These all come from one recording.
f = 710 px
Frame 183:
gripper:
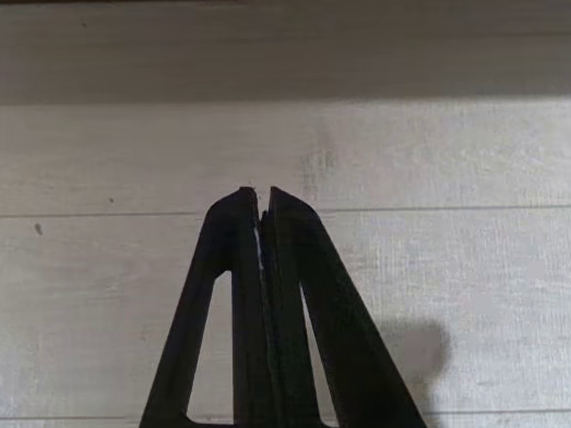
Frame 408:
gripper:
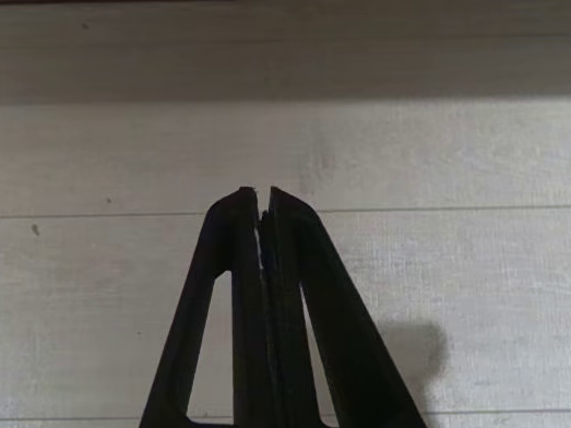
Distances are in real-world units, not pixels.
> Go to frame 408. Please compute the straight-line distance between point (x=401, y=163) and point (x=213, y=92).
About 20.6 centimetres
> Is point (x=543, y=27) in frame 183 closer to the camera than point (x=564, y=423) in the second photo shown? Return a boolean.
False
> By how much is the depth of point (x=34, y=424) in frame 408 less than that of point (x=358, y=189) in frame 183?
10.8 centimetres
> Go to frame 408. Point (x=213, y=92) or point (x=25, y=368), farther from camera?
Point (x=213, y=92)
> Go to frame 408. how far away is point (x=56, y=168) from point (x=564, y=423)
About 53.9 centimetres
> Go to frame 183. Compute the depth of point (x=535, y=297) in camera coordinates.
About 70.4 centimetres
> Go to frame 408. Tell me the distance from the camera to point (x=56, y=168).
About 70.3 centimetres
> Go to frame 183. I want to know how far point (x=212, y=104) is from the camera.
About 74.1 centimetres
